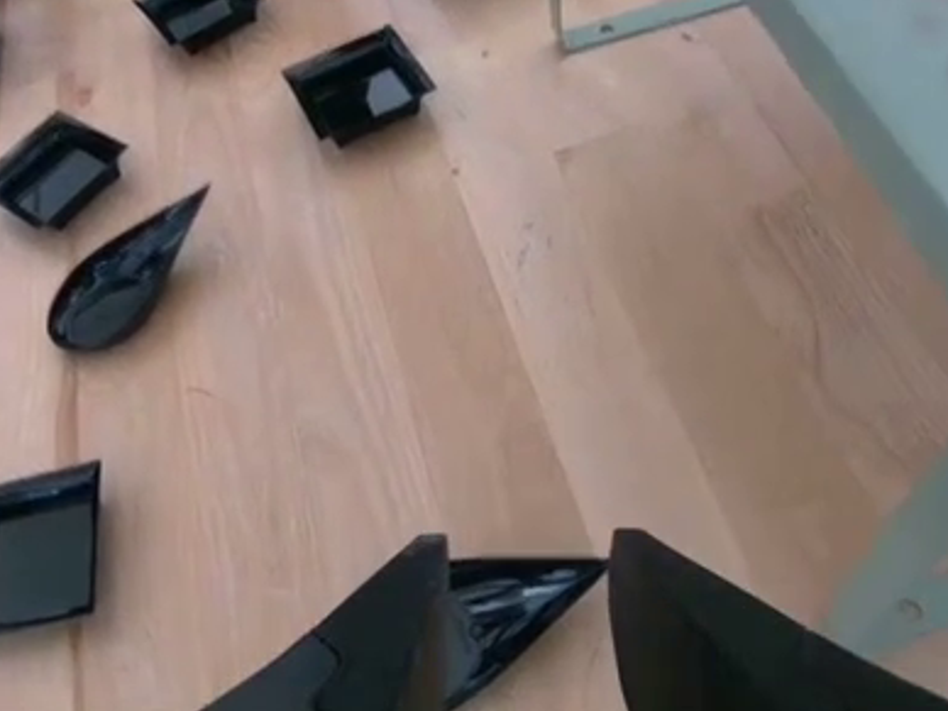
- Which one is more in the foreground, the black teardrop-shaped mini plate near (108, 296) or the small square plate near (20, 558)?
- The small square plate
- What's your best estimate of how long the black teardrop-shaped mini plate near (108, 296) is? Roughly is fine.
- 0.09m
